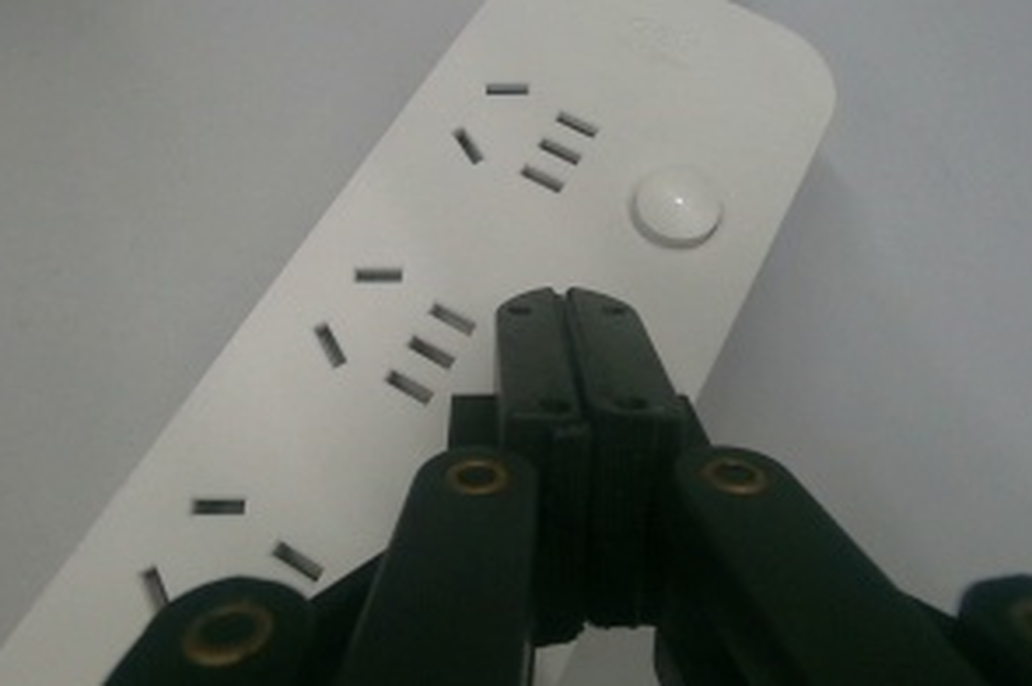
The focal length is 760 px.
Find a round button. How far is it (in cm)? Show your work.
Pixel: (676, 197)
Opposite edges: (634, 208), (722, 208)
Size in the image = 722 - 634 = 88 px
True size ~ 1.4 cm
Depth = focal length * true size / size in the image = 760 * 1.4 / 88 = 12.1 cm
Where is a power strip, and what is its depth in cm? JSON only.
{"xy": [589, 155], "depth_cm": 13.2}
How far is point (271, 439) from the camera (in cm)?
11.3
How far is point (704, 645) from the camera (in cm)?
6.6
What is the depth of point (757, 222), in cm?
12.7
